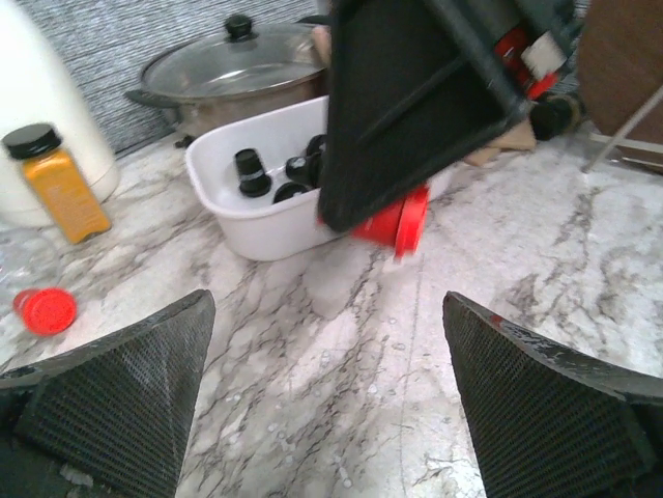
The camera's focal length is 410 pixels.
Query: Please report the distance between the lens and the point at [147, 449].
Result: Somewhere near 9.8 cm.
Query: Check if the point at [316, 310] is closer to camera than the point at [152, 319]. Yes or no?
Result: no
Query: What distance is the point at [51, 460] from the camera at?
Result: I'd say 6.6 cm.
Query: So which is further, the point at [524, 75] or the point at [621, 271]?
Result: The point at [621, 271] sits farther back.
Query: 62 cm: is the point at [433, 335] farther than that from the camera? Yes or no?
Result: no
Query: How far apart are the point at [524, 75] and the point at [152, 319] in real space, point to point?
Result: Straight line: 12.7 cm.
